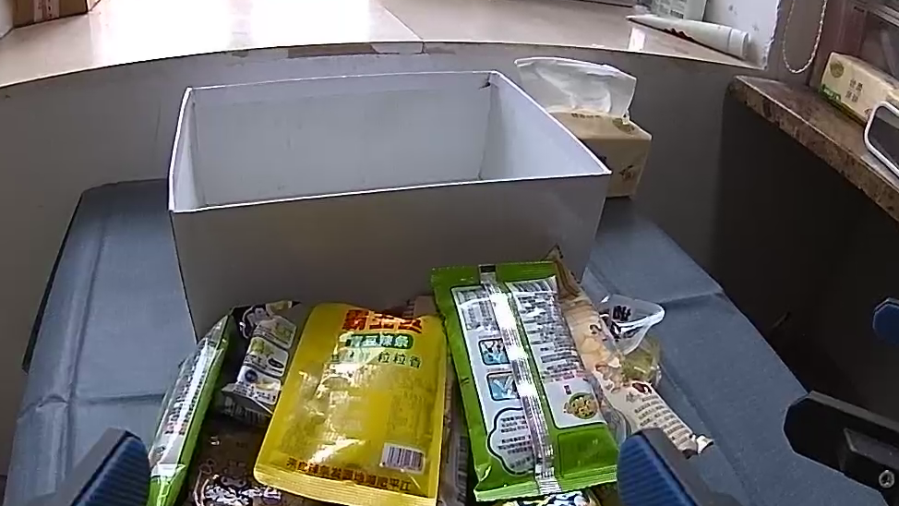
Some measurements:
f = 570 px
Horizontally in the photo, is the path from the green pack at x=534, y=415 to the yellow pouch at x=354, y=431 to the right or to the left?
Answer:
left
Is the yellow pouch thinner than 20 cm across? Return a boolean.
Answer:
true
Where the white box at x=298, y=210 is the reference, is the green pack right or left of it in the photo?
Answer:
right
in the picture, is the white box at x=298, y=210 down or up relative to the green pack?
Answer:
up
